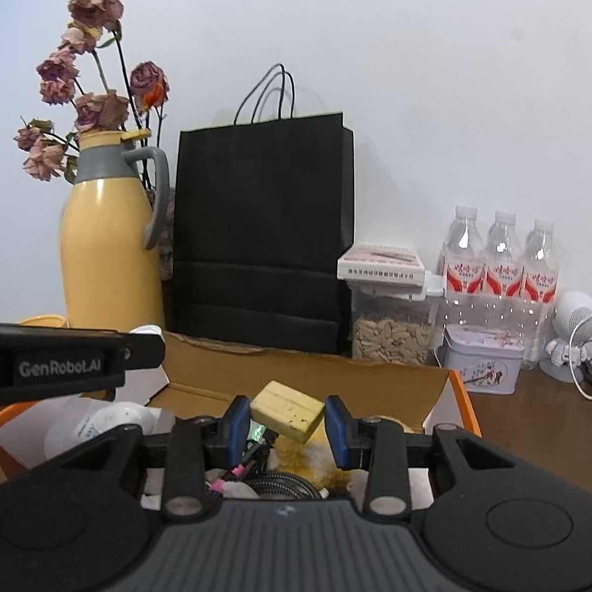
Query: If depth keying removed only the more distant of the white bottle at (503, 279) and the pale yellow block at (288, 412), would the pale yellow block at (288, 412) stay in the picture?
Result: yes
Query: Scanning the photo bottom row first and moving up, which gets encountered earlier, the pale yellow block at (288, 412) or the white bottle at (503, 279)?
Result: the pale yellow block
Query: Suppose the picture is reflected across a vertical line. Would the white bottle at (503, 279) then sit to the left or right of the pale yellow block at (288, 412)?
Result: left
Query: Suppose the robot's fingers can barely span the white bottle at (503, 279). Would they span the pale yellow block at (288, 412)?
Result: yes
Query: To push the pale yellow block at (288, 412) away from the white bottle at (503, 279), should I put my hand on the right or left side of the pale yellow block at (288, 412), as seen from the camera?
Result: right
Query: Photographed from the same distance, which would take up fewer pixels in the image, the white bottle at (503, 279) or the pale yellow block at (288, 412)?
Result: the pale yellow block
